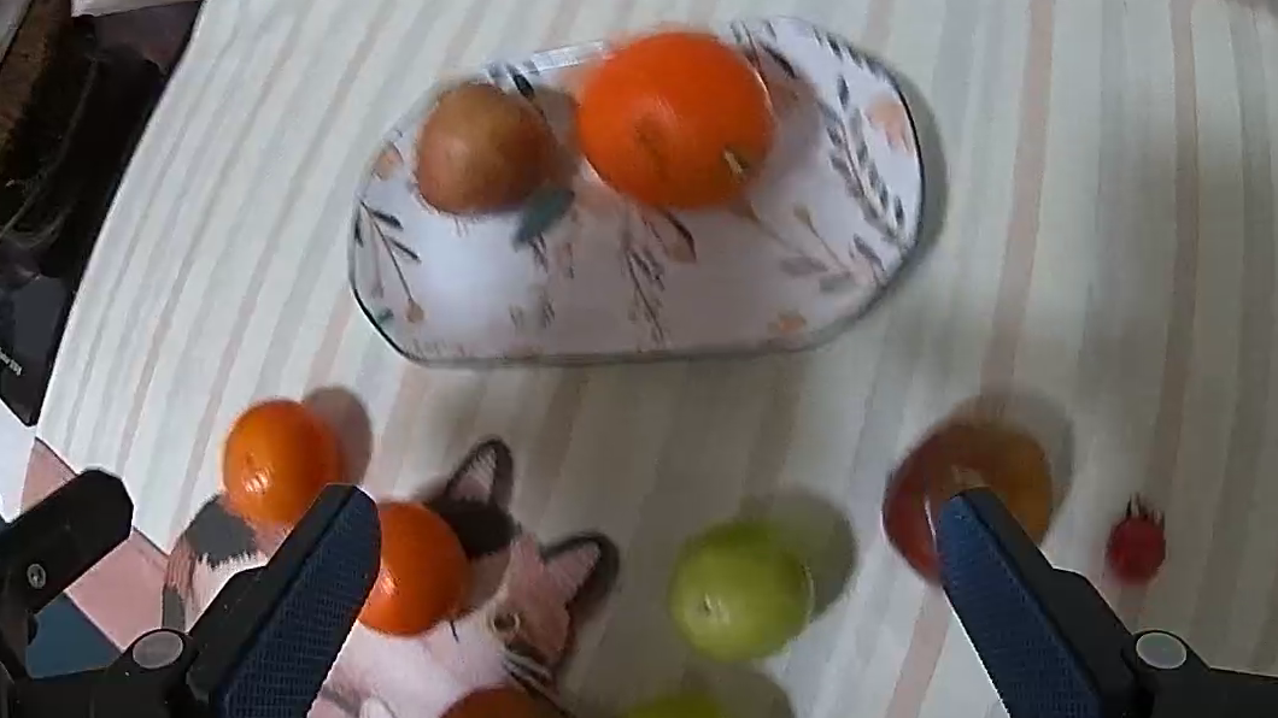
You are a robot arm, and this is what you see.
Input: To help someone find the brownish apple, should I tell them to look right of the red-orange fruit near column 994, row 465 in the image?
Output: No
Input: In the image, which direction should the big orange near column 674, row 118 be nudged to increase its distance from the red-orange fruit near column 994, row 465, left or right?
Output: Left
